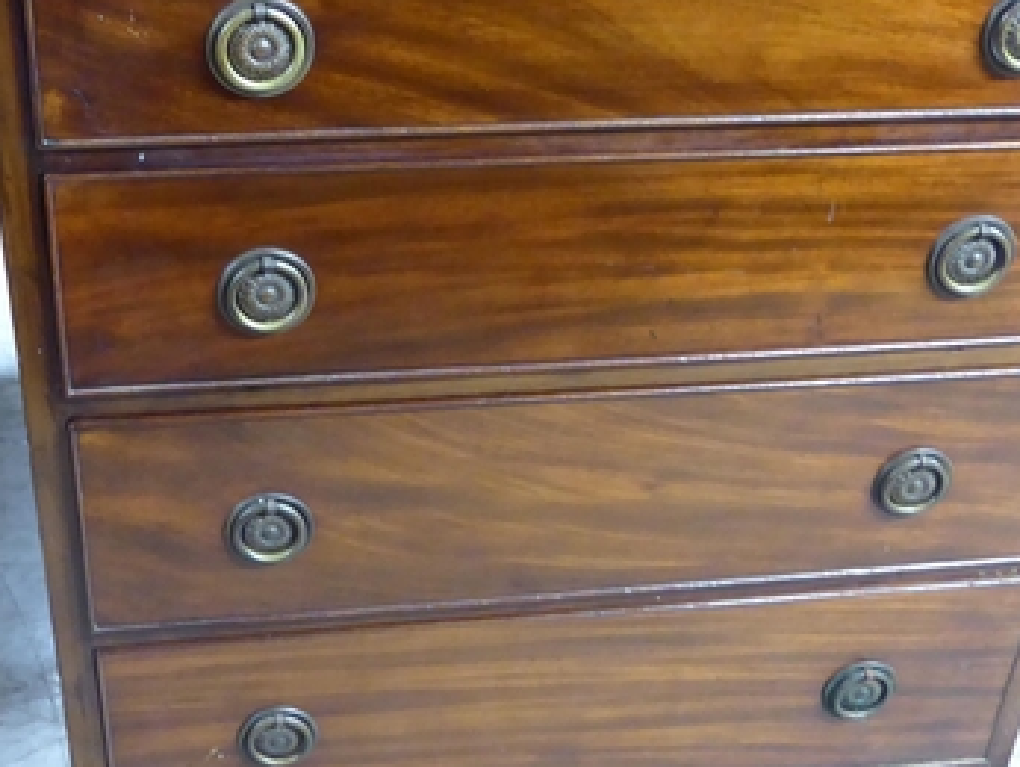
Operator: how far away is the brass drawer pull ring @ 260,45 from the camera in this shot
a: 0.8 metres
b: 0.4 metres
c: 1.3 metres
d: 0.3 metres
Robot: c
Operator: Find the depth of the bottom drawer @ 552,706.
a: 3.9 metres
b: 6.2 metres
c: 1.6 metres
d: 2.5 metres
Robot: c
